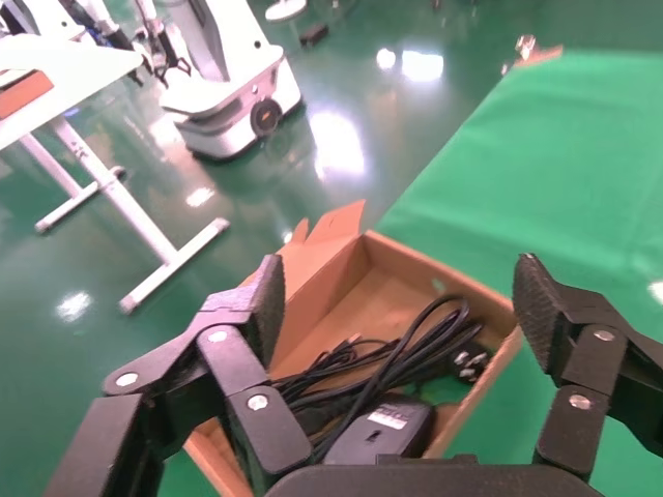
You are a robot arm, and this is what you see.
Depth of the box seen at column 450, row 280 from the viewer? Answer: 0.393 meters.
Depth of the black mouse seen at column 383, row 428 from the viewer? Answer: 0.342 meters.
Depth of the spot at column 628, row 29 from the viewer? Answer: 1.983 meters.
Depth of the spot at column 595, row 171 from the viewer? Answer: 0.476 meters.
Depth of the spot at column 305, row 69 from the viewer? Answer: 2.778 meters.
